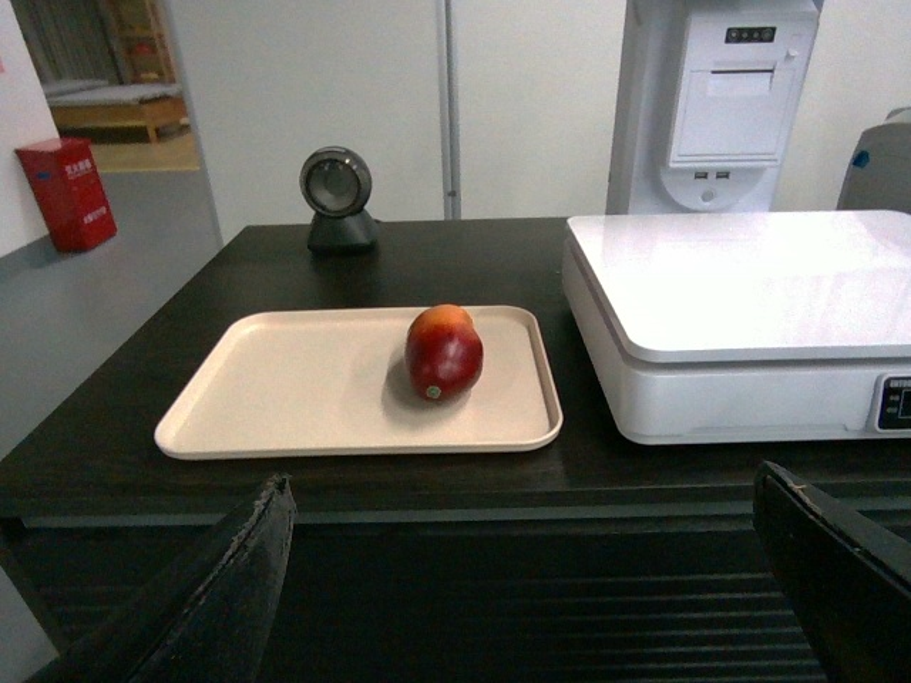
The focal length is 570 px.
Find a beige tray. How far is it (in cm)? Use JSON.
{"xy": [286, 392], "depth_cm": 48.2}
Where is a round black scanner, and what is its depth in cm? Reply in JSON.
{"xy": [338, 199], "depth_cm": 74.8}
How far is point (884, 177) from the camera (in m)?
0.705
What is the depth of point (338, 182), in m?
0.740
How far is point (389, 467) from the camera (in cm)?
40.4
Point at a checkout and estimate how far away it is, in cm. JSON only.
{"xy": [116, 440], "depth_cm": 43.6}
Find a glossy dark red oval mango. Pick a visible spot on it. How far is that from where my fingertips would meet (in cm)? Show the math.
Where the fingertips would meet: at (519, 482), depth ≈ 10.0 cm
Glossy dark red oval mango: at (444, 352), depth ≈ 44.1 cm
Forward = object depth - fingertip depth = 44.1 - 10.0 = 34.1 cm
Right of the fingertips ≈ -2.8 cm
Down from the fingertips ≈ -2.4 cm
Distance = √(forward² + right² + down²) = √(34.1² + (-2.8)² + (-2.4)²) = 34.3 cm
